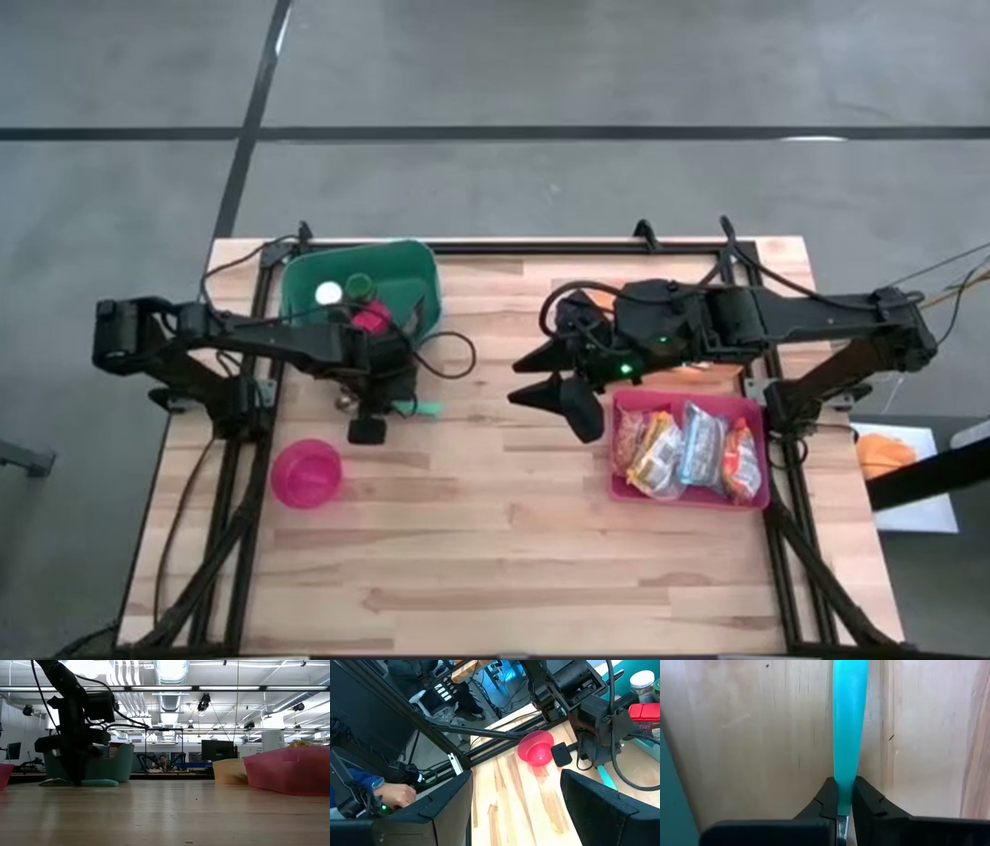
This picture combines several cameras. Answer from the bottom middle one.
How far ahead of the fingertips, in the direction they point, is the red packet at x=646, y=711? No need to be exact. About 32 cm, forward only.
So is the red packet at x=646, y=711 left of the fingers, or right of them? From what I can see, right.
